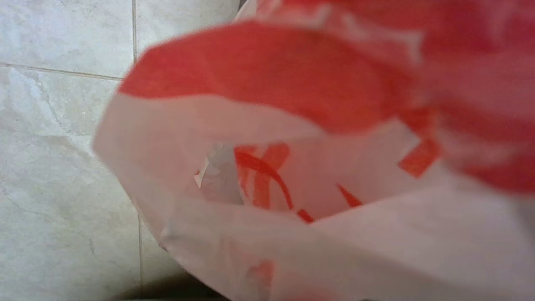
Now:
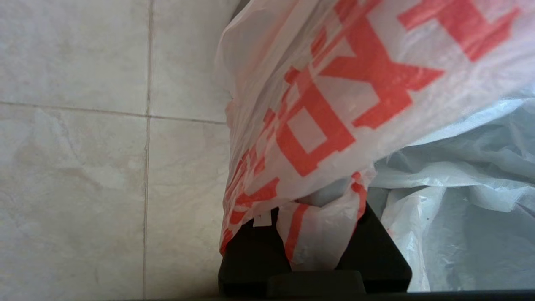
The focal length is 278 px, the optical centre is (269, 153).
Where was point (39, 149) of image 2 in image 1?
[18, 114]
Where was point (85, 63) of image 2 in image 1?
[60, 17]
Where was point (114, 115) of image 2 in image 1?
[97, 79]
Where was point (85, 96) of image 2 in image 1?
[64, 56]
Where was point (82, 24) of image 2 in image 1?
out of view
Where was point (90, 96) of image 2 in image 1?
[69, 56]
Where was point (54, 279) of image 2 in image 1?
[49, 247]
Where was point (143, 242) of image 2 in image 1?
[137, 216]
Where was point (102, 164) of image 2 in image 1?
[88, 132]
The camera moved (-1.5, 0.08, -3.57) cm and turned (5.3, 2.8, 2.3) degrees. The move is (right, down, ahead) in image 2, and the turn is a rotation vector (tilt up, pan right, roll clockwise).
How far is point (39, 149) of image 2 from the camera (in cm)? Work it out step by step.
Same point in image 1: (18, 114)
Lens distortion: small
With the camera's turn undone = (18, 114) rotated by (-5.3, -2.8, -2.3) degrees = (-7, 149)
Shift in x = -7 − 39 = -46 px
Pixels from centre = -7 − 269 = -276 px
Depth = (focal length × move right − pixels from centre × move ahead) ÷ shift = (278 × (-1.5) − (-276) × (-3.57)) ÷ (-46) = (-417 − 985.32) ÷ (-46) = -1402.32 ÷ (-46) = 30.5 cm
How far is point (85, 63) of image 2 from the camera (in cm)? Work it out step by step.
Same point in image 1: (60, 17)
Lens distortion: small
With the camera's turn undone = (60, 17) rotated by (-5.3, -2.8, -2.3) degrees = (42, 52)
Shift in x = 42 − 85 = -43 px
Pixels from centre = 42 − 269 = -227 px
Depth = (focal length × move right − pixels from centre × move ahead) ÷ shift = (278 × (-1.5) − (-227) × (-3.57)) ÷ (-43) = (-417 − 810.39) ÷ (-43) = -1227.39 ÷ (-43) = 28.5 cm
